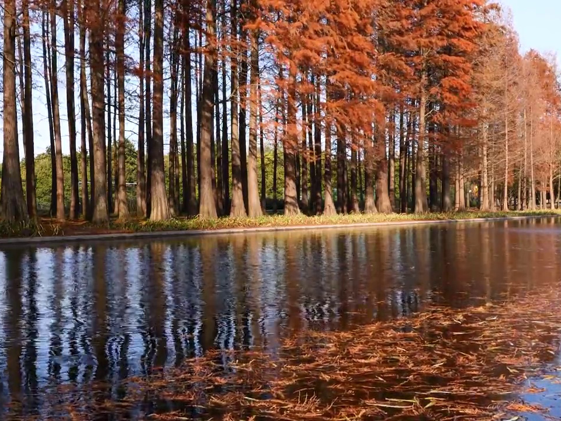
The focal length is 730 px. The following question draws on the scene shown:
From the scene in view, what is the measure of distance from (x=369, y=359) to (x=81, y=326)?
141 inches

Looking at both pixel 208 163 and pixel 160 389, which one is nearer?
pixel 160 389

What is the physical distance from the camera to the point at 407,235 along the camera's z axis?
27884mm

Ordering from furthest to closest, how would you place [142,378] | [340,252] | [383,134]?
[383,134]
[340,252]
[142,378]

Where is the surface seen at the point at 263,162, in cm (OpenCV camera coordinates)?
(-106, -302, 4619)

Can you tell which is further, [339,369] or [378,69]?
[378,69]

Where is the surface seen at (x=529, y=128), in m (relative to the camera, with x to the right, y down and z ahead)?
(20.35, -6.73, 60.69)

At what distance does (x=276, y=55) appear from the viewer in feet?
108

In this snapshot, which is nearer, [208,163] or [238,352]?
[238,352]

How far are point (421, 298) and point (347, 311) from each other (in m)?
1.64

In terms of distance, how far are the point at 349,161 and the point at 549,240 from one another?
2159cm

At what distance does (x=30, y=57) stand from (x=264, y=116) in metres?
11.6

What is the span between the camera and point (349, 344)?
7224 mm

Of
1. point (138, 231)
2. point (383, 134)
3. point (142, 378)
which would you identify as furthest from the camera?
point (383, 134)

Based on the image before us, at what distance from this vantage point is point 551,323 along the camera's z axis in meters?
8.39

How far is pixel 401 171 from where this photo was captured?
5313cm

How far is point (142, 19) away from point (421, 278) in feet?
102

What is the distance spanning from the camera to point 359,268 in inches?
594

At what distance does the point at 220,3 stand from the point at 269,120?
7.11m

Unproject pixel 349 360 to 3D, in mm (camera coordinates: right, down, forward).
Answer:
(614, 1333, 6509)

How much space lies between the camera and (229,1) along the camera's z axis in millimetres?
39163

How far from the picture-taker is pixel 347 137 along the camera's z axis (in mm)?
37674

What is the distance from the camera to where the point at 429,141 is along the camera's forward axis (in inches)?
1821
